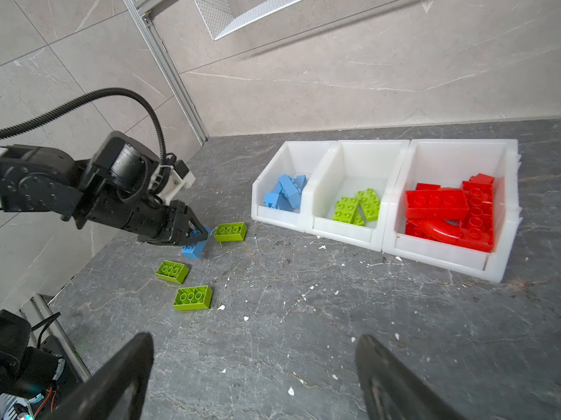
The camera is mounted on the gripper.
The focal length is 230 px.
If the blue brick at 189,254 and the green lego at 345,206 were packed in a box in reverse order from how the photo shows them, which side would the blue brick at 189,254 be on, left or right?
[A] left [B] right
[B] right
Would a rule saying the gripper must be to the left of the lime green studded plastic brick at 193,298, in the camera's view, be satisfied?
[A] yes [B] no
[B] no
If the blue brick at 189,254 stays put and the green lego at 345,206 is nudged so they separate, which way is the green lego at 345,206 nudged, right or left, as the camera sees it?
[A] left [B] right
[B] right
Judged from the camera's view, is the sentence 'the lime green studded plastic brick at 193,298 is not on the gripper's right' false or true?
[A] false [B] true
[B] true
